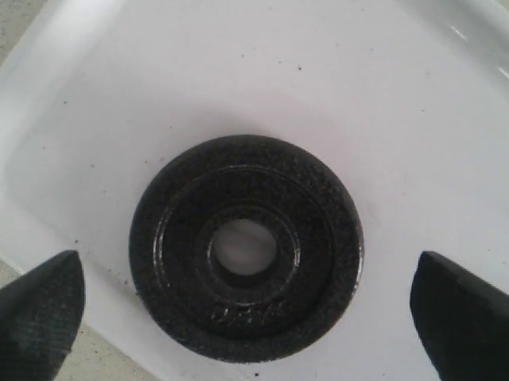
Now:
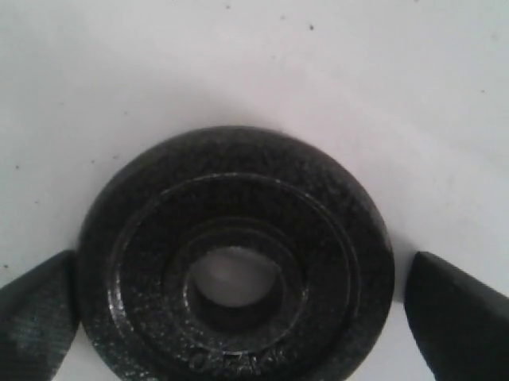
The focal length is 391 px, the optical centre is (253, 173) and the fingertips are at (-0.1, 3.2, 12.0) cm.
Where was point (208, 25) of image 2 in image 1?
[229, 67]
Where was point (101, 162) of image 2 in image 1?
[151, 162]
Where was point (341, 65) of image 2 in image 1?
[322, 93]
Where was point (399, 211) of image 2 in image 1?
[367, 199]
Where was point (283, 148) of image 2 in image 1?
[279, 147]
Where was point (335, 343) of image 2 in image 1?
[320, 298]
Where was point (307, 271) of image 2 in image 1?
[298, 240]
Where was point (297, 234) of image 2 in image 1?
[291, 212]
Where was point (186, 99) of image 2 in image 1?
[212, 117]
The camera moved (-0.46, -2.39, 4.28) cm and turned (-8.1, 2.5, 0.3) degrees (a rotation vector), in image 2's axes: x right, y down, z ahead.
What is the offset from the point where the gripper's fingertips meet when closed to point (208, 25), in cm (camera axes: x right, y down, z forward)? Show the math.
In image 1: (229, 67)
Lens distortion: small
Without the rotation = (229, 67) rotated by (8.1, -2.5, -0.3) degrees = (209, 5)
Disparity in y = 5 - 25 = -20 px
Pixels from centre = 5 - 173 = -168 px
Depth = (focal length · move down - pixels from centre · move ahead) / disparity = (391 · (-2.39) - (-168) · 4.28) / (-20) = (-934.49 - (-719.04)) / (-20) = -215.45 / (-20) = 10.8 cm
Right of the camera = (x - centre x) · depth / focal length = (208 - 253) · 10.8 / 391 = -1.2 cm
Down from the camera = (y - centre y) · depth / focal length = (25 - 173) · 10.8 / 391 = -4.1 cm
From the fingertips = (right, down, depth) - fingertips = (-1.2, -4.1, 10.8) - (-0.1, 3.2, 12.0) = (-1.1, -7.3, -1.2) cm
Between the fingers? no
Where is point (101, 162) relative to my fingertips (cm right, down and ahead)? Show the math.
In image 1: (151, 162)
Lens distortion: small
Without the rotation = (151, 162) rotated by (8.1, -2.5, -0.3) degrees = (131, 106)
Disparity in y = 106 - 162 = -56 px
Pixels from centre = 106 - 173 = -67 px
Depth = (focal length · move down - pixels from centre · move ahead) / disparity = (391 · (-2.39) - (-67) · 4.28) / (-56) = (-934.49 - (-286.76)) / (-56) = -647.73 / (-56) = 11.6 cm
Right of the camera = (x - centre x) · depth / focal length = (101 - 253) · 11.6 / 391 = -4.5 cm
Down from the camera = (y - centre y) · depth / focal length = (162 - 173) · 11.6 / 391 = -0.3 cm
From the fingertips = (right, down, depth) - fingertips = (-4.5, -0.3, 11.6) - (-0.1, 3.2, 12.0) = (-4.4, -3.5, -0.4) cm
Between the fingers? no
